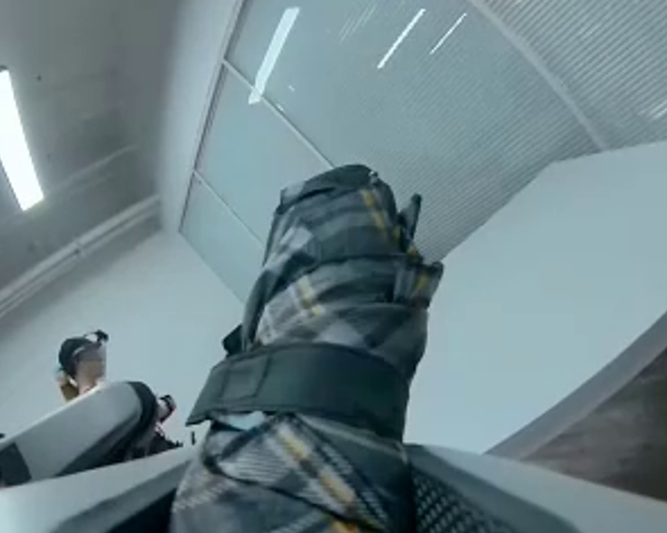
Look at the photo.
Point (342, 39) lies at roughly 137.1 cm from the camera.
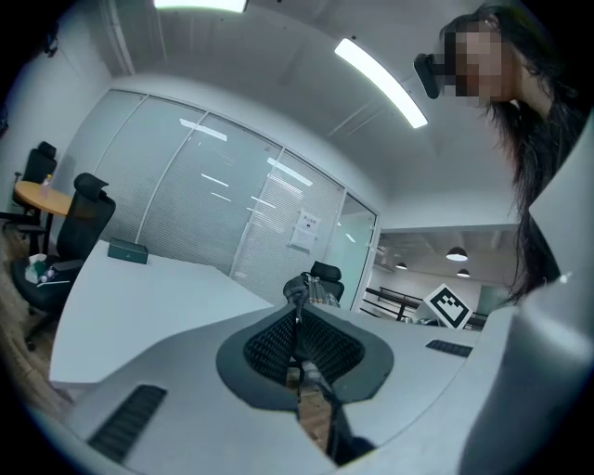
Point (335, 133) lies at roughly 200.5 cm from the camera.
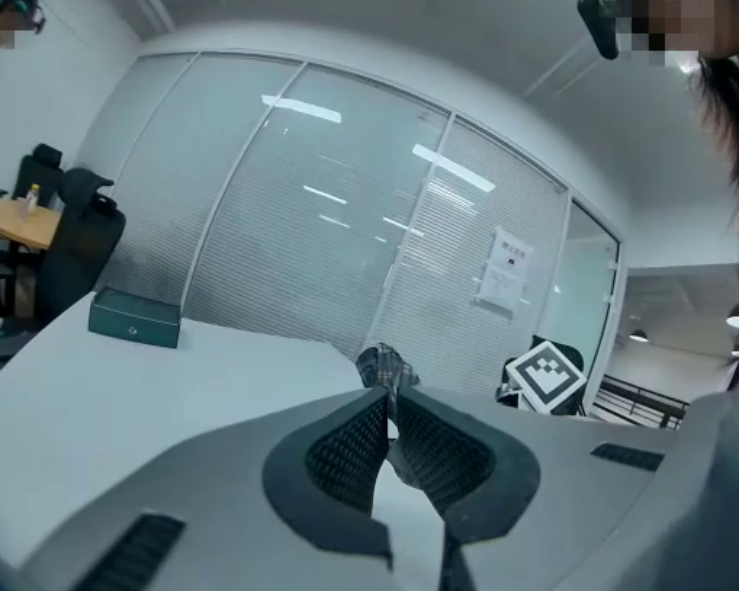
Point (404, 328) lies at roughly 117.1 cm from the camera.
